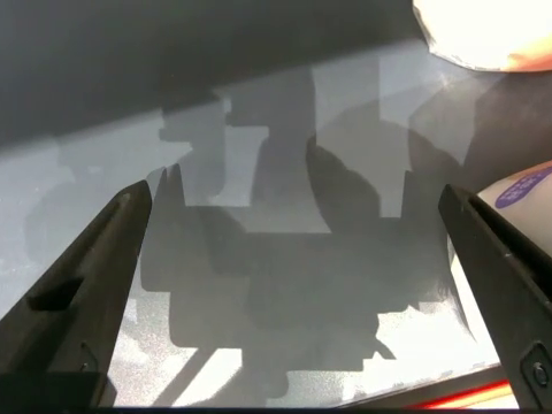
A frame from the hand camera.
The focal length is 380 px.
What is the distance between the camera and the spot at pixel 260,129? I need it in centimetres. Its depth is about 17 cm.
What is the distance between the camera and the spot at pixel 232,359? I need it in centimetres. Its depth is about 15 cm.
What is the distance between the camera and the spot at pixel 411,71? I need it in centimetres. Its depth is about 17 cm.
What is the distance between the camera and the spot at pixel 369,143? I need it in centimetres. Its depth is about 17 cm.
What is the distance between the camera and the spot at pixel 269,214? I need it in centimetres. Its depth is about 16 cm.
What is the distance between the camera and the spot at pixel 211,99? I need it in centimetres. Its depth is about 17 cm.
If you stretched a string from the spot at pixel 369,143 straight to the spot at pixel 50,197, how long would it be? I need it in centimetres. Close to 14 cm.
Checking: how far is the spot at pixel 232,359 from the spot at pixel 260,129? I need it in centimetres. Straight line: 10 cm.
